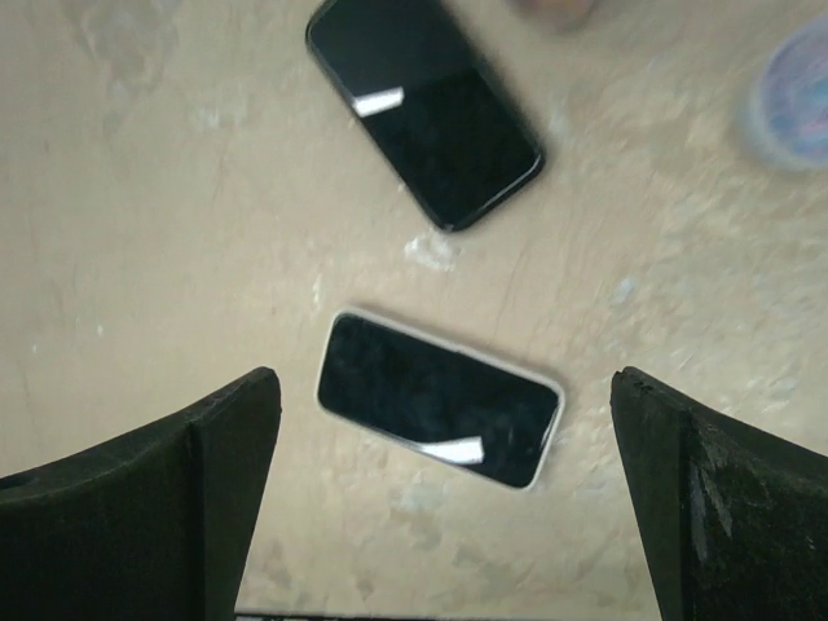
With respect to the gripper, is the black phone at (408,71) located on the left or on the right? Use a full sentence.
Relative to my fingers, the black phone at (408,71) is on my left.
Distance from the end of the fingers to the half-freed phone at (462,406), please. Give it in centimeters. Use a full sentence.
The half-freed phone at (462,406) is located 18.8 cm from the end effector's fingertips.
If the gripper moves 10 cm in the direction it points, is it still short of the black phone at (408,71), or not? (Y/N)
Y
